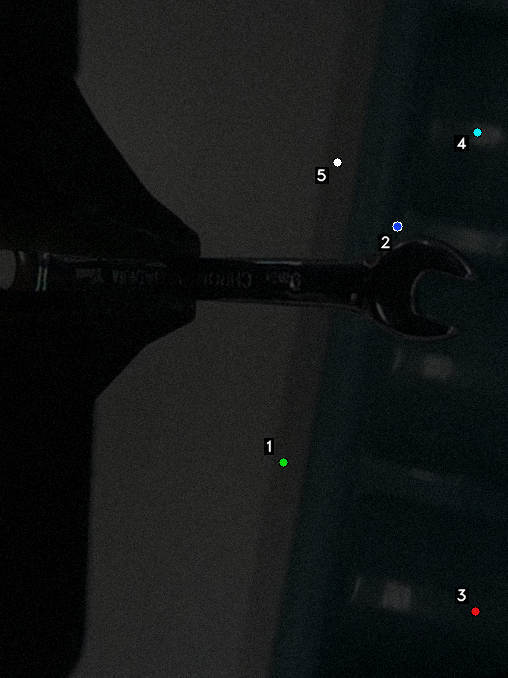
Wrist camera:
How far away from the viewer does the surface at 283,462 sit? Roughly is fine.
36 cm.
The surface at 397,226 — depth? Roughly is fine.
27 cm.
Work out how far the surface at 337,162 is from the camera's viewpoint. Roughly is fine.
35 cm.
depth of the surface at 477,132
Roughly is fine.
31 cm.
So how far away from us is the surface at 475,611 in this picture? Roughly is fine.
33 cm.
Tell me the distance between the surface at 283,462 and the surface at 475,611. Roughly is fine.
13 cm.
